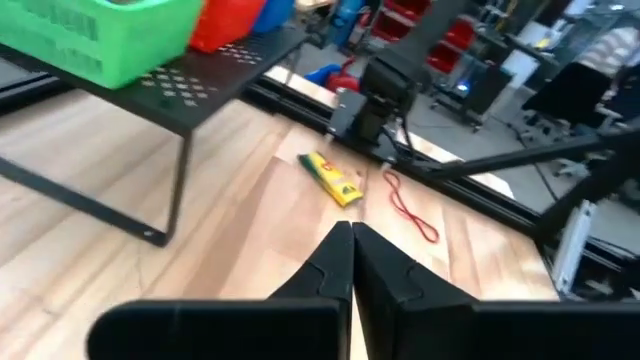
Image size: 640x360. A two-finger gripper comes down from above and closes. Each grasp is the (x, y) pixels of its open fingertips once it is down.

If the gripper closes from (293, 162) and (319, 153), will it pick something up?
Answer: No

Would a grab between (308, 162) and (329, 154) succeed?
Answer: No

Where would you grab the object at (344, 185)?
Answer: [[297, 173], [339, 167]]

